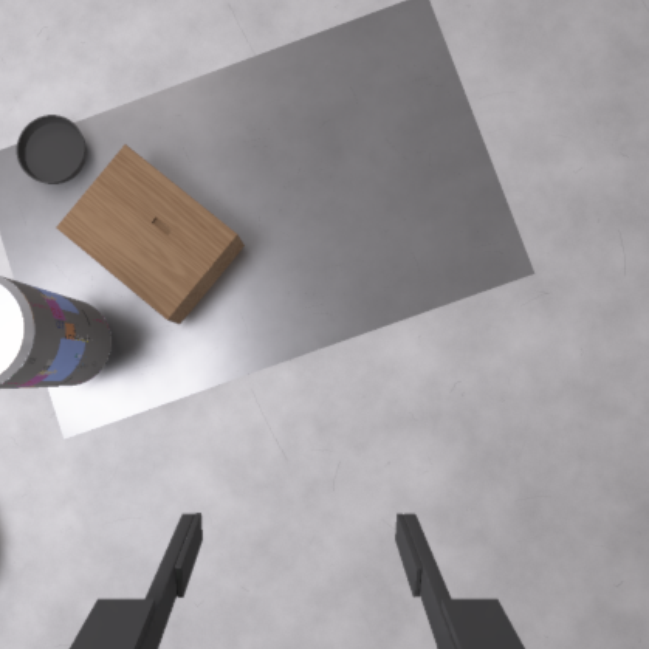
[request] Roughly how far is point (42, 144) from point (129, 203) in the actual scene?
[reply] About 0.115m.
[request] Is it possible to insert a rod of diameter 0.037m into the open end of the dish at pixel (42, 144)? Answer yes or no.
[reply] Yes.
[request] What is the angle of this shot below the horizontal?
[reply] About 83 degrees.
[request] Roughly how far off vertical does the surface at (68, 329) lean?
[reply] About 0 degrees.
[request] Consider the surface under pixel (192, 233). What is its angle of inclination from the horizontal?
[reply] About 0 degrees.
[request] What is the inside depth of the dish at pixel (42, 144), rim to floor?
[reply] About 0.007m.
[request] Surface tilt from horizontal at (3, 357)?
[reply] About 1 degree.
